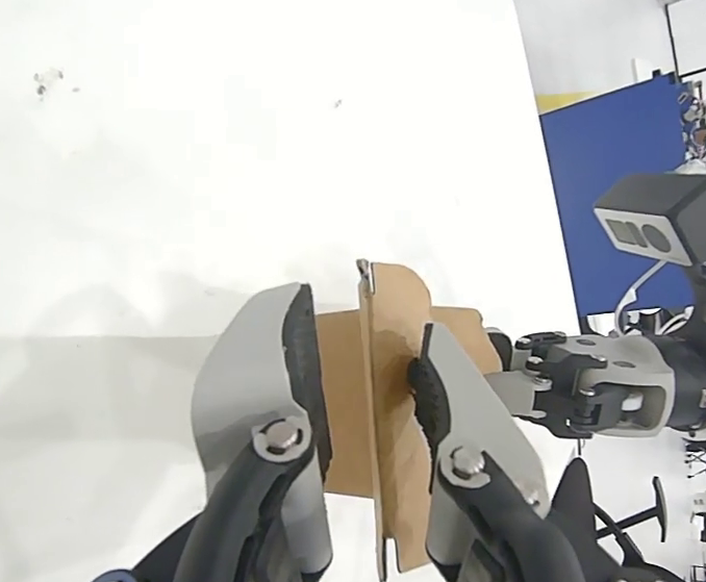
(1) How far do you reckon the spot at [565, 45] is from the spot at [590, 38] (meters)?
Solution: Somewhere around 0.748 m.
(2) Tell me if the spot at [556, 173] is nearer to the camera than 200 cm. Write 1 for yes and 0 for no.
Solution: 1
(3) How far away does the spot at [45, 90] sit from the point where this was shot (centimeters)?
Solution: The depth is 18.5 cm.
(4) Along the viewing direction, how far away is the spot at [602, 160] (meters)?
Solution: 1.417 m.
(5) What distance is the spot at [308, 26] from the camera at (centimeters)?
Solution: Estimated at 31.0 cm.
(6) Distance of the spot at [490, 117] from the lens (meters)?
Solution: That's 0.527 m.
